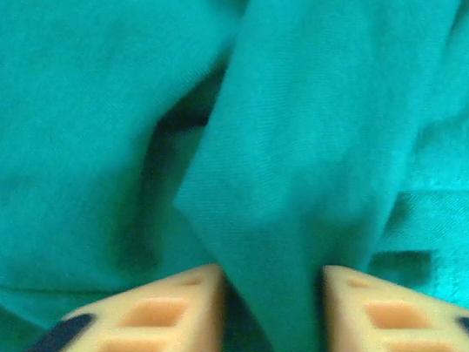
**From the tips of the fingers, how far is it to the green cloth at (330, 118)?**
1.8in

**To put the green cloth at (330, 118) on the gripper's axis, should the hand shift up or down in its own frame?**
up

